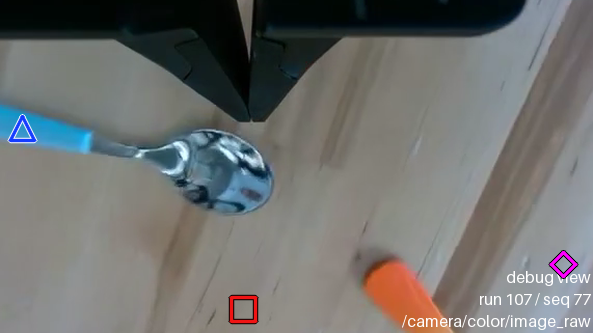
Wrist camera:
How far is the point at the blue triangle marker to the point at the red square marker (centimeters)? about 10.2 centimeters
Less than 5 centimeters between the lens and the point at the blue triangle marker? no
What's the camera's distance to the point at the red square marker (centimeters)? about 12.4 centimeters
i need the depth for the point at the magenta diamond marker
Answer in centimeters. about 11.7 centimeters
